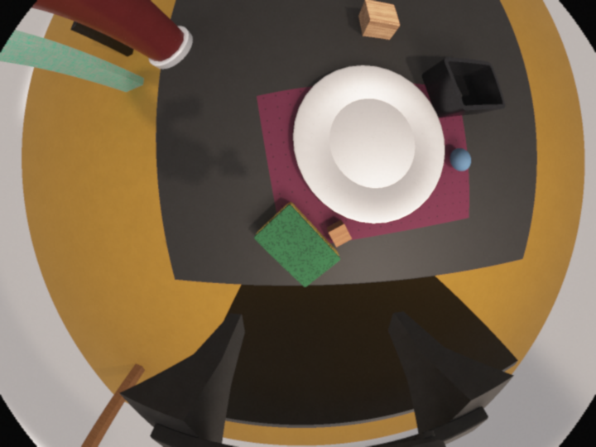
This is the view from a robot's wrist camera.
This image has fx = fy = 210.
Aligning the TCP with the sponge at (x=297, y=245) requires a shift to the left.
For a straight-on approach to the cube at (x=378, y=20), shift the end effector 0.11 meters to the right and 0.31 meters up.
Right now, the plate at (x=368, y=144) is 0.28 meters from the gripper tips.
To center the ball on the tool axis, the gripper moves 0.25 meters to the right and 0.10 meters up.
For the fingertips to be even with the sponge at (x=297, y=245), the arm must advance 0.22 meters.
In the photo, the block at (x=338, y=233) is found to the right of the gripper.
